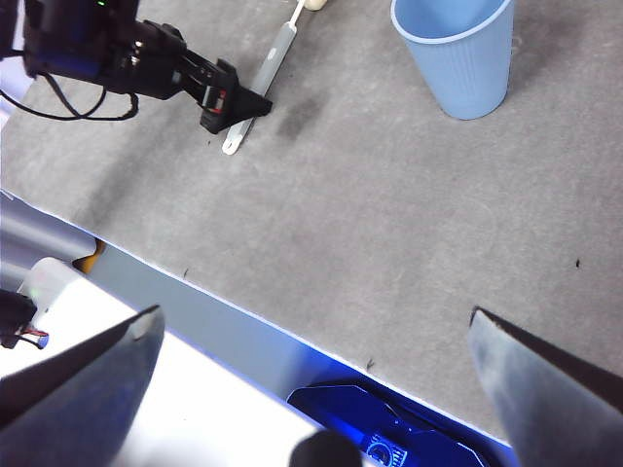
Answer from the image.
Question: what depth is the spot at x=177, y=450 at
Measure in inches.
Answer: 15.1

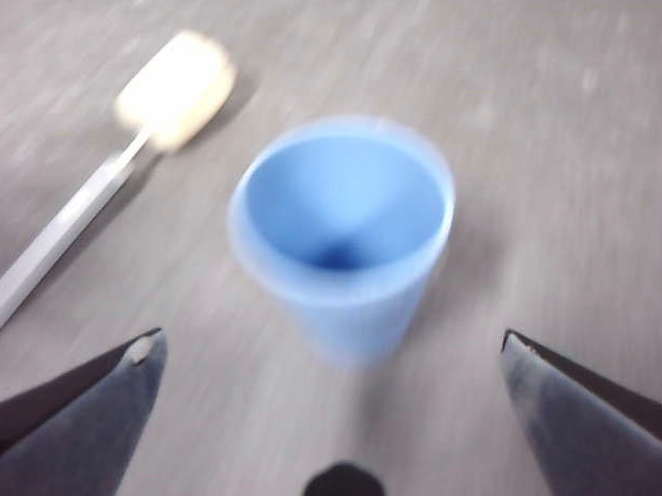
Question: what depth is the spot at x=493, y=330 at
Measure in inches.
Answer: 10.0

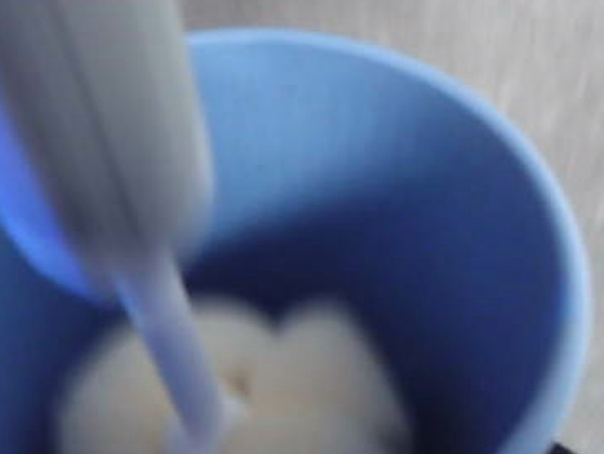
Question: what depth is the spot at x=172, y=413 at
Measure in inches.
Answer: 4.2

